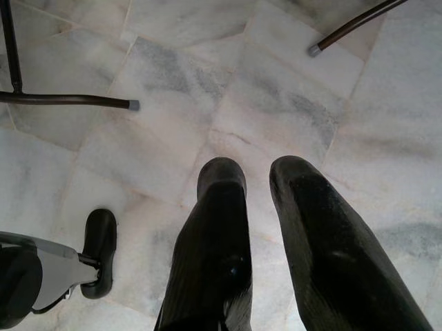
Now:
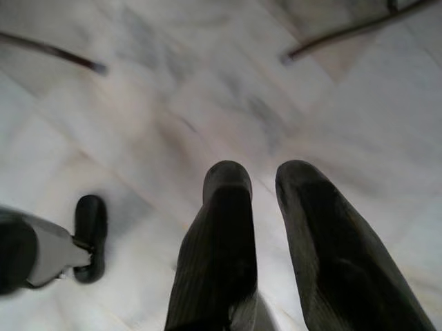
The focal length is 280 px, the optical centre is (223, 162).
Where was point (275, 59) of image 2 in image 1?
[303, 54]
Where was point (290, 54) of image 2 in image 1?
[316, 46]
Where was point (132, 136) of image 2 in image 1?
[186, 164]
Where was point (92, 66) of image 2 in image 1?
[124, 104]
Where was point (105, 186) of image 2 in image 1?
[173, 221]
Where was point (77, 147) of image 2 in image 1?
[132, 190]
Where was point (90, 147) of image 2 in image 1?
[147, 186]
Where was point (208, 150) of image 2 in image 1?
[266, 158]
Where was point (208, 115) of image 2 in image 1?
[255, 124]
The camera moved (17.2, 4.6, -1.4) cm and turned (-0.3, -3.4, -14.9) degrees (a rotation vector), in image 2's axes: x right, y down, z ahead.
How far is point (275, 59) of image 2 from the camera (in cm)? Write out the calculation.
Match in image 1: (303, 54)
Lens distortion: small
Corrected for the turn = (303, 54) rotated by (0.3, 3.4, 14.9) degrees = (347, 77)
Shift in x = 347 - 275 = 72 px
Pixels from centre = 347 - 223 = 124 px
Depth = (focal length * move right - pixels from centre * move ahead) / shift = (280 * 17.2 - 124 * (-1.4)) / 72 = (4816 - (-173.6)) / 72 = 4989.6 / 72 = 69.3 cm
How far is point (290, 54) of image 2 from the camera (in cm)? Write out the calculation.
Match in image 1: (316, 46)
Lens distortion: small
Corrected for the turn = (316, 46) rotated by (0.3, 3.4, 14.9) degrees = (363, 72)
Shift in x = 363 - 290 = 73 px
Pixels from centre = 363 - 223 = 140 px
Depth = (focal length * move right - pixels from centre * move ahead) / shift = (280 * 17.2 - 140 * (-1.4)) / 73 = (4816 - (-196)) / 73 = 5012 / 73 = 68.7 cm
